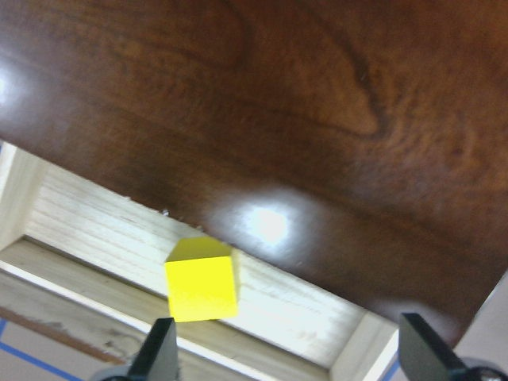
> What is the forward (approach-axis) distance from the jaw tips to the block at 202,269? [cm] Tell me briefly.
About 11.1 cm.
> The block at 202,269 left of the gripper?
Yes.
